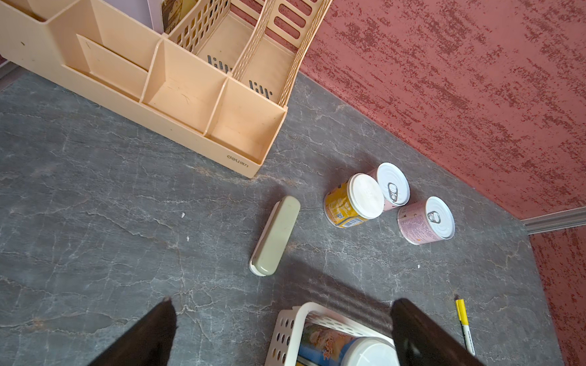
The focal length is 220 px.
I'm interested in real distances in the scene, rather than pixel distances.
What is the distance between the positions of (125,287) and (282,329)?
0.18 m

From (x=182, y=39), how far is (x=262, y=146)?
17.4cm

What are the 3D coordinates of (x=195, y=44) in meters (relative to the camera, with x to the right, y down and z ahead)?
(-0.158, -0.210, 0.355)

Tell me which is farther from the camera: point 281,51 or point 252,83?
point 281,51

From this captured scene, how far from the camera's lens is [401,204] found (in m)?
0.39

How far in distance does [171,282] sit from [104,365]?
0.22 metres

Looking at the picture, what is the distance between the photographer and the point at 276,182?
1.190ft

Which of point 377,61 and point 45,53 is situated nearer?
point 45,53

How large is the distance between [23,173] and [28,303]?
0.12 meters

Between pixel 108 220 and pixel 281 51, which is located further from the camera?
pixel 281 51

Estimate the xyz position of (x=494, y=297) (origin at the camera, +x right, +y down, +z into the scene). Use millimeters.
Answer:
(442, 236, 512)

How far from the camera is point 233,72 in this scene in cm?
28.6

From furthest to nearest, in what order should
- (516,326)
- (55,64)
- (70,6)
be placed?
(516,326) → (55,64) → (70,6)

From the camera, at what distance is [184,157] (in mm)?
309

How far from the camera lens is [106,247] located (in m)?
0.23

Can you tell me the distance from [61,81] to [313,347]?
400mm

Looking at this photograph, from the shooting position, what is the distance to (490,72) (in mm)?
442

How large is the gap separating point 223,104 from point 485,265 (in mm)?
653

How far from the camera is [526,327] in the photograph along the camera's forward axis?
20.60 inches

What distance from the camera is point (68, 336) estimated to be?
20.0 centimetres

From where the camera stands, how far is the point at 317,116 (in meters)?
0.47

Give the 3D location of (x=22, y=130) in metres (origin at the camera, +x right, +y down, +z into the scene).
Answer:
(-0.303, -0.056, 0.238)

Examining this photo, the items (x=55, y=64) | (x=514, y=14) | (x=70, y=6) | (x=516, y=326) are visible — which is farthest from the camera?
(x=516, y=326)
